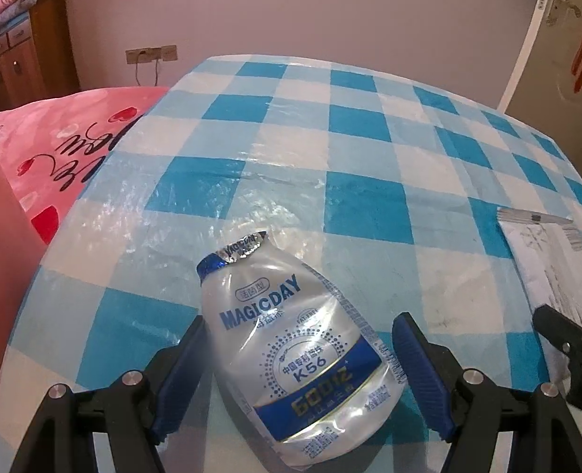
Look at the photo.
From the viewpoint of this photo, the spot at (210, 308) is 104 mm away.
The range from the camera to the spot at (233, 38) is 1150 mm.
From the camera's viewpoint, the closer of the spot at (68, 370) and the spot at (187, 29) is the spot at (68, 370).
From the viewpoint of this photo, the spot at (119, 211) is 165 mm away.
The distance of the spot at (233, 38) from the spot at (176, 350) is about 1480 mm.
